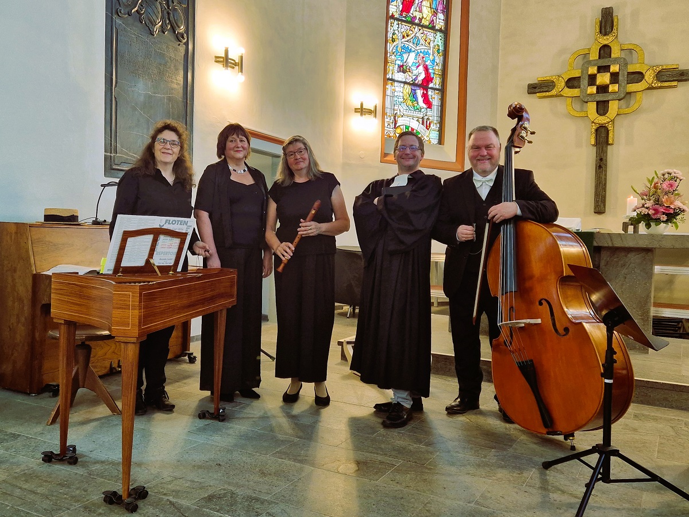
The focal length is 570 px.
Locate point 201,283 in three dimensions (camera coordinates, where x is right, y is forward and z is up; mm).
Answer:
(-694, 2779, -120)

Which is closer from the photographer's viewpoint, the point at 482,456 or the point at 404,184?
the point at 482,456

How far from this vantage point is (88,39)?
169 inches

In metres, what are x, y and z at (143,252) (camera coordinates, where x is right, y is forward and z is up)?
(-0.91, 2.59, 0.03)

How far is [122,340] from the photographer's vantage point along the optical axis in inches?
86.9

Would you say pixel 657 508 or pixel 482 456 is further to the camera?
pixel 482 456

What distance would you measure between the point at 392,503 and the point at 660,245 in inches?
125

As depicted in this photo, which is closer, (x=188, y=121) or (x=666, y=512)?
(x=666, y=512)

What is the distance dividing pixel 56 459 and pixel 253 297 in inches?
55.0

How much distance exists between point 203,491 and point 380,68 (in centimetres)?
704

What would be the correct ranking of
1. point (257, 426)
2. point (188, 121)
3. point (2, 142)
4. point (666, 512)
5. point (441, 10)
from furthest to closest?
point (441, 10) > point (188, 121) > point (2, 142) > point (257, 426) > point (666, 512)

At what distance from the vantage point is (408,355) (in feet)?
10.4

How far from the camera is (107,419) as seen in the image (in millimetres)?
3191

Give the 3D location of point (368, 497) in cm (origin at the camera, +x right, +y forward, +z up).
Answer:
(10, 229, -95)

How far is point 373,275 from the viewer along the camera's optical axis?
3295 mm

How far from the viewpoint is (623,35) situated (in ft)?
26.6

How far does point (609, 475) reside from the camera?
2280 mm

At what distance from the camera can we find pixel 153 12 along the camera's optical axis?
16.0 ft

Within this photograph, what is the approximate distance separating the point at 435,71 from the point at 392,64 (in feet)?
2.57

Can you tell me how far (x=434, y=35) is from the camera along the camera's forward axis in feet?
29.4

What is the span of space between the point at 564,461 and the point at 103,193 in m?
3.75

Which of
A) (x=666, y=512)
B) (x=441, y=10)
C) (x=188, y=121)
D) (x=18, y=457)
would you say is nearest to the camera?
(x=666, y=512)

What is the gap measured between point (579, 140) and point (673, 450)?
20.8ft
